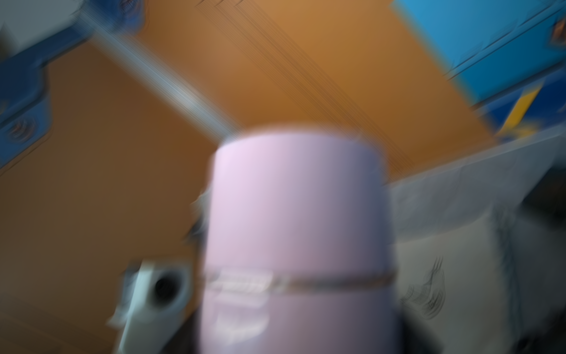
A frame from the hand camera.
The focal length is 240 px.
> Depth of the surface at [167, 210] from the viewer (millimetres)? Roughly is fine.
741 mm
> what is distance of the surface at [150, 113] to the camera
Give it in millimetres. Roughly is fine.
789 mm
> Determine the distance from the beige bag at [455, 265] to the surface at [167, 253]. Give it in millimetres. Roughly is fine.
694 mm
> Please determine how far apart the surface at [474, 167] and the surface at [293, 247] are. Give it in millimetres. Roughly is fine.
504 mm
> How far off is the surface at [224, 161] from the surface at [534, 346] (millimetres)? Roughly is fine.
321 mm
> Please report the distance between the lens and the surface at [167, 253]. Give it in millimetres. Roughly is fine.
713 mm
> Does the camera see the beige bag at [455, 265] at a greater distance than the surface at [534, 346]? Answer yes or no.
Yes
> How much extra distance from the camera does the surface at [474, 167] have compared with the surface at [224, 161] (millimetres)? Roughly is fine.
347 mm
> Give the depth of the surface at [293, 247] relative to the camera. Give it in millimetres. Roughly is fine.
61 mm
